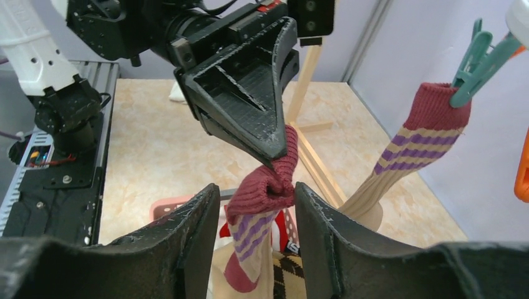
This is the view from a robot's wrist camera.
The approach depth from the fingertips to the sock at <430, 131> is about 0.091 metres.
The side-to-side move that centers the gripper on the sock at <430, 131> is 0.156 metres to the right.
